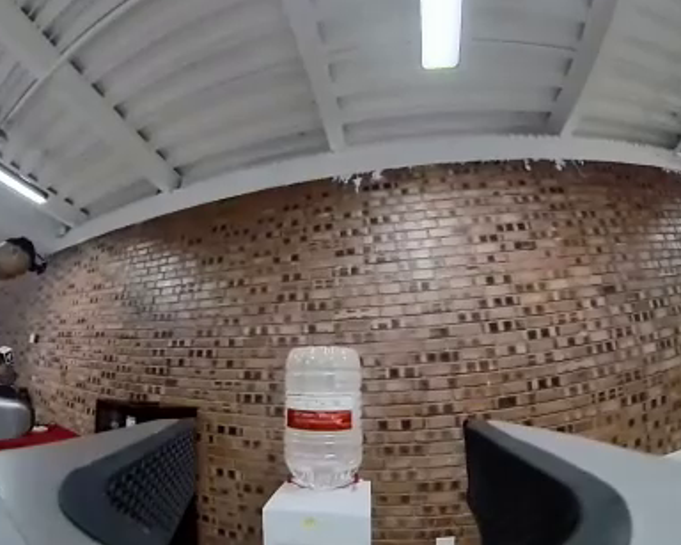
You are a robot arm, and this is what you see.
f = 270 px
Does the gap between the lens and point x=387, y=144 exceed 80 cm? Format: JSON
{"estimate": true}
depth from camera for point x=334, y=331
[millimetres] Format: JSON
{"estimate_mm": 1323}
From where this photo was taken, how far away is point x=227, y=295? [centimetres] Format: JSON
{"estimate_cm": 150.8}
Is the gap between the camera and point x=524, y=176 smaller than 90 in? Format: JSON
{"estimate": true}
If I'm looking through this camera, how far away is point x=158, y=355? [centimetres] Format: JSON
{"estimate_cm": 144.1}
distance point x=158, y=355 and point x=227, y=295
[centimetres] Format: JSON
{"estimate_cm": 62.1}
